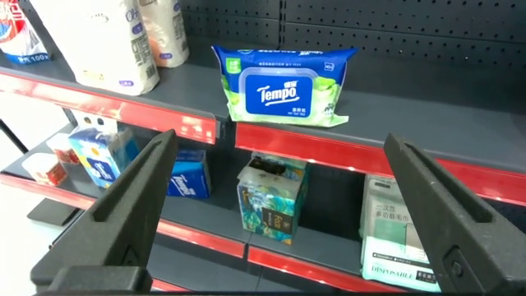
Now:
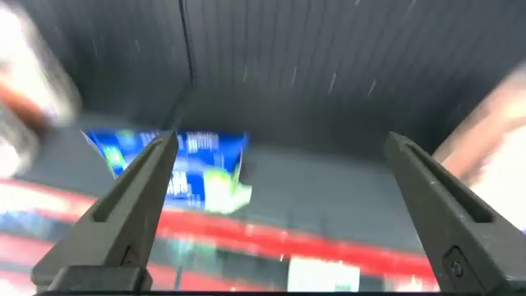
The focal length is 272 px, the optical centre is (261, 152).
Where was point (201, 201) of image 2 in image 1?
[305, 115]
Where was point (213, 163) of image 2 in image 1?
[323, 73]
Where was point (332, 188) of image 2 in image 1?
[429, 122]
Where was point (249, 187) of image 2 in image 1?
[345, 116]
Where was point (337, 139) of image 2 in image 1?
[425, 90]
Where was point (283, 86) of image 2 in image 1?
[363, 55]
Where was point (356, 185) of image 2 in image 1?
[453, 121]
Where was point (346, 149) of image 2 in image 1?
[436, 97]
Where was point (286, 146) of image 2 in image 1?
[375, 92]
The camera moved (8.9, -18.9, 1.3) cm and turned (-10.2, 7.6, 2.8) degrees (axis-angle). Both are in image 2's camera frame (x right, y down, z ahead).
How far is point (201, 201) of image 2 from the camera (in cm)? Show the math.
Same point in image 1: (305, 115)
Lens distortion: small
With the camera's turn undone = (305, 115) rotated by (10.2, -7.6, -2.8) degrees = (266, 63)
Parallax in y = 63 - 201 = -138 px
Pixels from centre = 63 - 152 = -89 px
Depth = (focal length · move down - pixels from centre · move ahead) / parallax = (272 · (-18.9) - (-89) · 1.3) / (-138) = (-5140.8 - (-115.7)) / (-138) = -5025.1 / (-138) = 36.4 cm
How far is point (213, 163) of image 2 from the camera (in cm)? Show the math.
Same point in image 1: (323, 73)
Lens distortion: small
With the camera's turn undone = (323, 73) rotated by (10.2, -7.6, -2.8) degrees = (284, 17)
Parallax in y = 17 - 163 = -146 px
Pixels from centre = 17 - 152 = -135 px
Depth = (focal length · move down - pixels from centre · move ahead) / parallax = (272 · (-18.9) - (-135) · 1.3) / (-146) = (-5140.8 - (-175.5)) / (-146) = -4965.3 / (-146) = 34.0 cm
